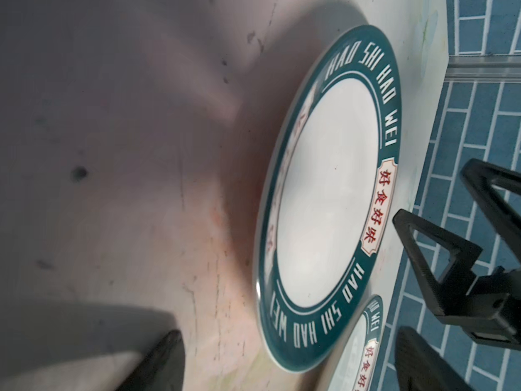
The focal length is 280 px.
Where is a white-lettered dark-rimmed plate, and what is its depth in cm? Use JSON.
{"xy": [328, 185], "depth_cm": 16.0}
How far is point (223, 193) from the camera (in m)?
0.099
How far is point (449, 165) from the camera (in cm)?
51.3
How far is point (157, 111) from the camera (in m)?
0.074
